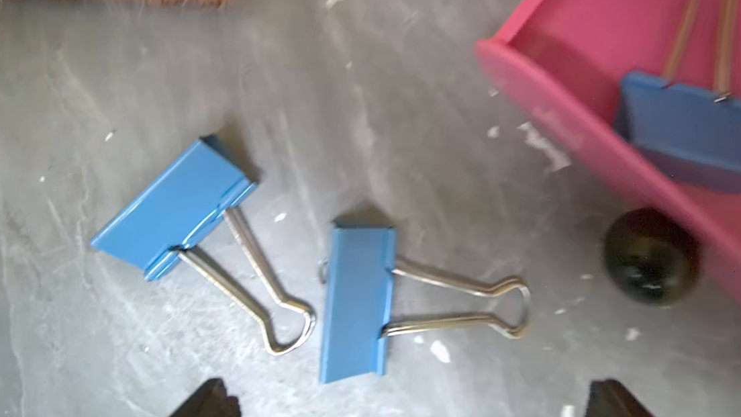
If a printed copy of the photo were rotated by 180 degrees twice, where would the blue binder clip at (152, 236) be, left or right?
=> left
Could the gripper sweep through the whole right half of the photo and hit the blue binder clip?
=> no
